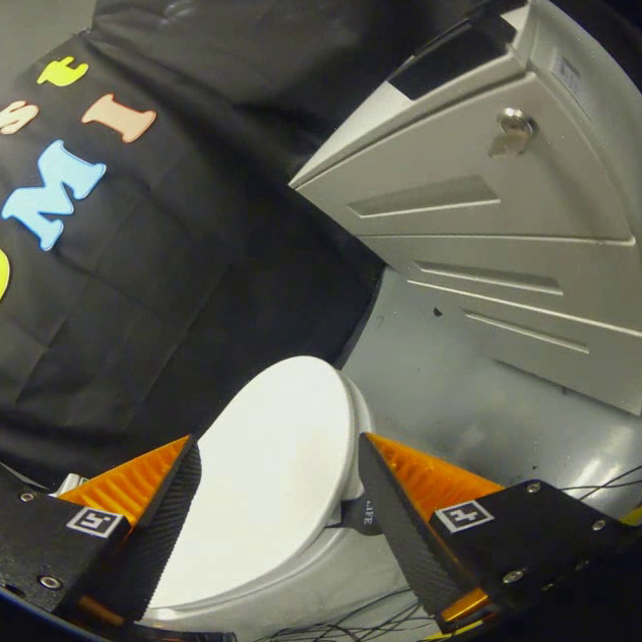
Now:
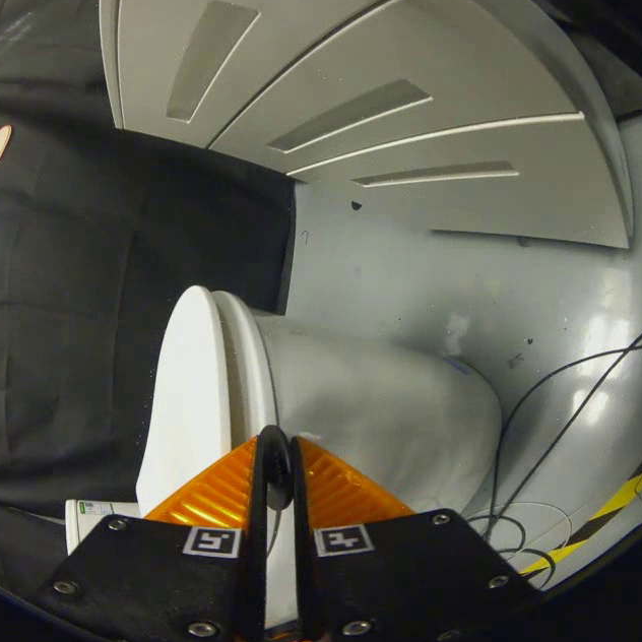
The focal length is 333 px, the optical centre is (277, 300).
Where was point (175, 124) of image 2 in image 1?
[346, 211]
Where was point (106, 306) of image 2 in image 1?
[179, 316]
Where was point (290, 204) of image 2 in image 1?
[375, 285]
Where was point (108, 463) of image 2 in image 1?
[109, 448]
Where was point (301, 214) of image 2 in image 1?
[382, 299]
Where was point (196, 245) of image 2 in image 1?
[283, 292]
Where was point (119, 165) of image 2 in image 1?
[246, 193]
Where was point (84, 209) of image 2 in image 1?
[199, 222]
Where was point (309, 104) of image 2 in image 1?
[473, 257]
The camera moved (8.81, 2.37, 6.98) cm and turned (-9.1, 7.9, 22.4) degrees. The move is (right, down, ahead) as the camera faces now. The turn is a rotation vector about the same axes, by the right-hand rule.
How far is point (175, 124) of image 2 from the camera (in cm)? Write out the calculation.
In image 1: (346, 211)
Lens distortion: too large to triangulate
Depth ~ 31.9 cm
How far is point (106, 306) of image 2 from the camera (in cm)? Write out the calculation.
In image 1: (179, 316)
Lens distortion: too large to triangulate
Depth ~ 94.5 cm
